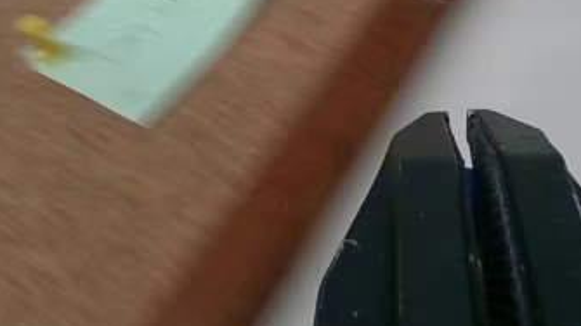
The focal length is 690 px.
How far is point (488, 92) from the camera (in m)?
0.195
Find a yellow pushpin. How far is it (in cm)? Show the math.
Position in the image: (35, 28)
Edges: (25, 16), (57, 57)
Apparent size = √((57 − 25)² + (57 − 16)²) = 52 px
True size ≈ 1.4 cm
Depth = focal length × true size ÷ apparent size = 690 × 1.4 ÷ 52 = 18.6 cm
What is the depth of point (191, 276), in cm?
15.0
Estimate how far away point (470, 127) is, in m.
0.097
